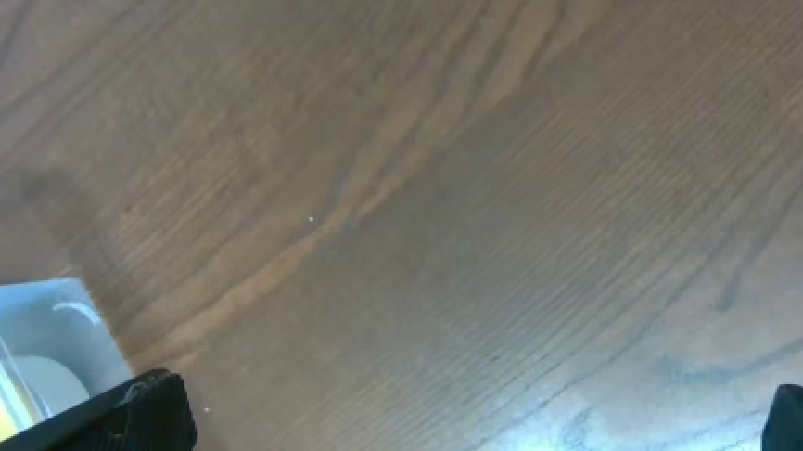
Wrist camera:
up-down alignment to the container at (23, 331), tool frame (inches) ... down 6.3
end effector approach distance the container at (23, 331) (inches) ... 9.5
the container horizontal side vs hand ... left
